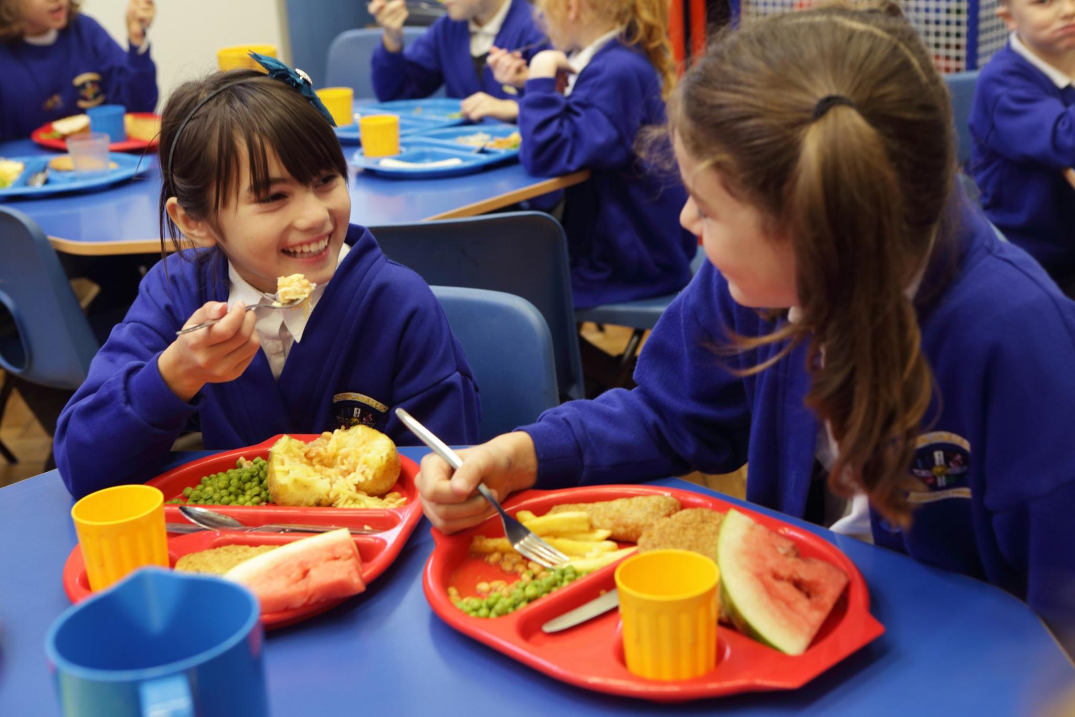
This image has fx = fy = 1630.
Query: How wide is the yellow cup on tray @ [668, 614] where the fingers would close on it?
Result: 6.4cm
Query: I'd like to know which is nearer the camera: the metal fork @ [509, 522] or the yellow cup on tray @ [668, 614].
Result: the yellow cup on tray
Query: How big is the red lunch tray @ [604, 634] along its longest side?
Result: 31.7cm
Query: In this picture, how far from the camera is the red lunch tray @ [604, 634]?
Result: 115.8cm
